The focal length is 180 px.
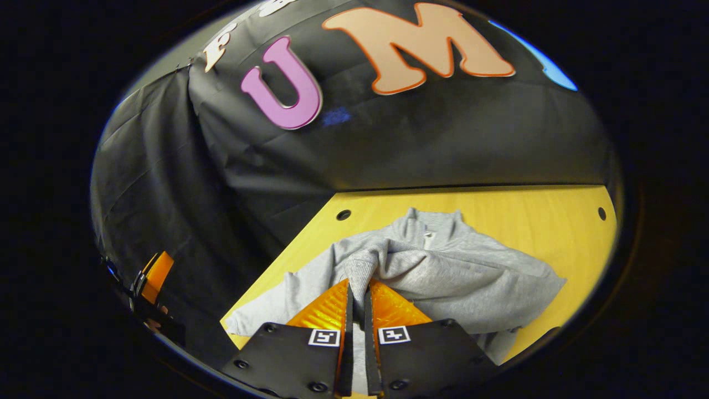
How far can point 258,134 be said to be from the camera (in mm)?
501

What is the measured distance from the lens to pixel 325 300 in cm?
9.5

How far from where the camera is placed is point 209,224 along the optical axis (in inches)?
25.68

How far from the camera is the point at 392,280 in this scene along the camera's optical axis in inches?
5.48

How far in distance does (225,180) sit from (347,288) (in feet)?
2.658

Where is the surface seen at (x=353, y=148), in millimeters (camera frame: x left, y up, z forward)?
(6, 187, 510)

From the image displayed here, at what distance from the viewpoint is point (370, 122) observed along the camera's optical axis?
0.429m

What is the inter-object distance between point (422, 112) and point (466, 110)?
4.27 inches

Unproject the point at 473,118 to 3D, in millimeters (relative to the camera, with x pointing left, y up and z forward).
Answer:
(-273, 223, 298)

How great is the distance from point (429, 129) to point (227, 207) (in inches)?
37.08

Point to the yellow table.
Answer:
(526, 216)

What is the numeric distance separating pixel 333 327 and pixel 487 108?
18.94 inches

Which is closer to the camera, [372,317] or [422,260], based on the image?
[372,317]

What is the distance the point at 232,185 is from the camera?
66.2 cm

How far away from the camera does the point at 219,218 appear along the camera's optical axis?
702 mm

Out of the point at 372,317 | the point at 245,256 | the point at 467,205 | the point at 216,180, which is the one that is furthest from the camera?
the point at 245,256

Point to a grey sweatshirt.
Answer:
(443,271)

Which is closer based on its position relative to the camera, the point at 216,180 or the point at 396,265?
the point at 396,265

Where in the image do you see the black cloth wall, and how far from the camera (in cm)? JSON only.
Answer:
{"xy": [443, 144], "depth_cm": 38.4}

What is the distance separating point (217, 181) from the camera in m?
0.644
